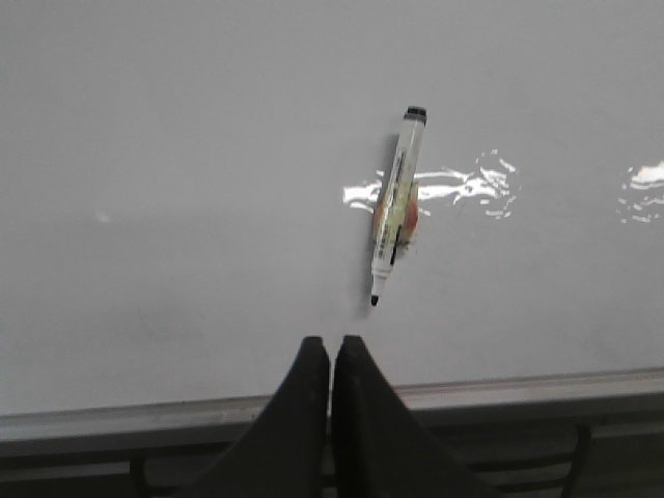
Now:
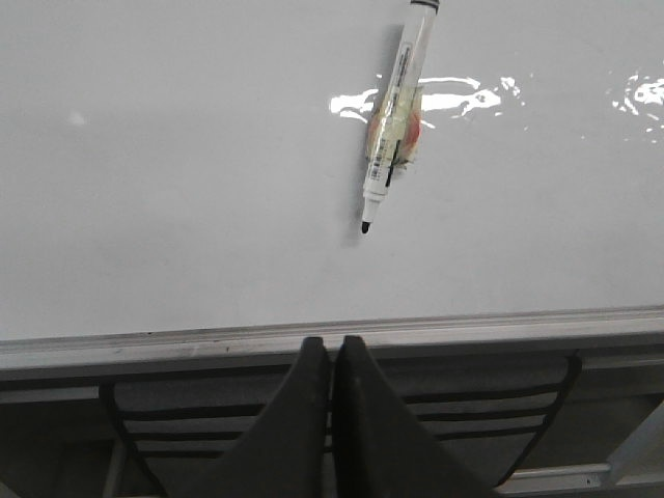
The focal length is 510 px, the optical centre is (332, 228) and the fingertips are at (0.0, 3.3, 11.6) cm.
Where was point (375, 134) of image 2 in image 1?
[379, 221]
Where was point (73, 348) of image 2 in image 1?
[113, 417]
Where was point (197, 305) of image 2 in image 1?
[226, 375]
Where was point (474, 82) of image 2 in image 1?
[463, 176]
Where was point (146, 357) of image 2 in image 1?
[181, 424]
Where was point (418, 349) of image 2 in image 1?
[428, 413]
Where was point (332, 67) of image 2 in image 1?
[341, 167]
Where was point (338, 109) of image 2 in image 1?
[349, 199]
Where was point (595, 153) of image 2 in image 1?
[575, 232]
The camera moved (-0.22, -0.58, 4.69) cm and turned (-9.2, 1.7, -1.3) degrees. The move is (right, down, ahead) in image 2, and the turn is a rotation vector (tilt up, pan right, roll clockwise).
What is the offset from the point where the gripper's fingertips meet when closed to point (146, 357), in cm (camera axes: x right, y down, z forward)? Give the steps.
Same point in image 1: (181, 424)
Lens distortion: small
With the camera's turn undone = (181, 424) rotated by (9.2, -1.7, 1.3) degrees = (168, 333)
Parallax in y = 333 - 357 = -24 px
Pixels from centre = 333 - 228 = 105 px
Depth = (focal length × move down - pixels from centre × move ahead) / parallax = (510 × (-0.58) - 105 × 4.69) / (-24) = (-295.8 - 492.45) / (-24) = -788.25 / (-24) = 32.8 cm
Right of the camera ≈ -11.8 cm
Down from the camera ≈ 8.2 cm
From the fingertips = (right, down, depth) - fingertips = (-11.8, 8.2, 32.8) - (0.0, 3.3, 11.6) = (-11.8, 4.9, 21.2) cm
Between the fingers? no
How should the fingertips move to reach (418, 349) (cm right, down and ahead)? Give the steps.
Same point in image 1: (428, 413)
Lens distortion: small
With the camera's turn undone = (428, 413) rotated by (9.2, -1.7, 1.3) degrees = (405, 326)
Parallax in y = 326 - 349 = -23 px
Pixels from centre = 326 - 228 = 98 px
Depth = (focal length × move down - pixels from centre × move ahead) / parallax = (510 × (-0.58) - 98 × 4.69) / (-23) = (-295.8 - 459.62) / (-23) = -755.42 / (-23) = 32.8 cm
Right of the camera = (x - centre x) × depth / focal length = (418 - 332) × 32.8 / 510 = 5.5 cm
Down from the camera = (y - centre y) × depth / focal length = (349 - 228) × 32.8 / 510 = 7.8 cm
From the fingertips = (right, down, depth) - fingertips = (5.5, 7.8, 32.8) - (0.0, 3.3, 11.6) = (5.5, 4.5, 21.2) cm
Between the fingers? no
